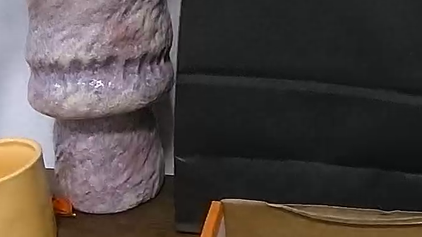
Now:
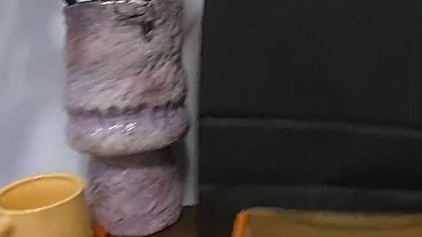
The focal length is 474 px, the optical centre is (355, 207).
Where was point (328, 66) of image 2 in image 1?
[342, 15]
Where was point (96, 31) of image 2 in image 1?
out of view
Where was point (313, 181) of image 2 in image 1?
[317, 156]
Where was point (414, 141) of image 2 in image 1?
out of view
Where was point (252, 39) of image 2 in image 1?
out of view
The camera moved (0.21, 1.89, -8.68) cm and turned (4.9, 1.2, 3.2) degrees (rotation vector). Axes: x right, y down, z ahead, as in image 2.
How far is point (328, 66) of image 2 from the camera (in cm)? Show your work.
Same point in image 1: (342, 15)
Lens distortion: too large to triangulate
Depth ≈ 41.5 cm
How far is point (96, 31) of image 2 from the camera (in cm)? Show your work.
Same point in image 1: out of view, so can't triangulate
Depth ≈ 36.1 cm
